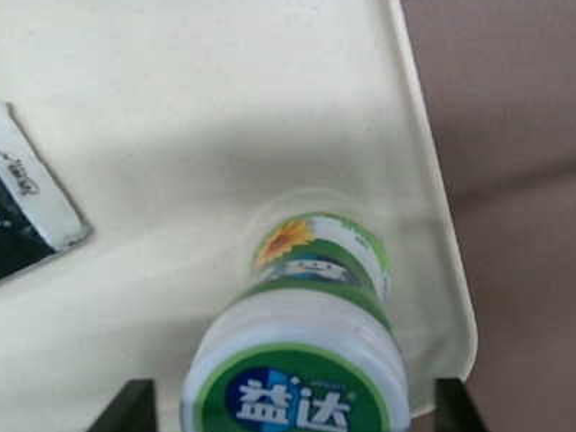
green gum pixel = 295,411
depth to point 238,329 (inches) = 5.0
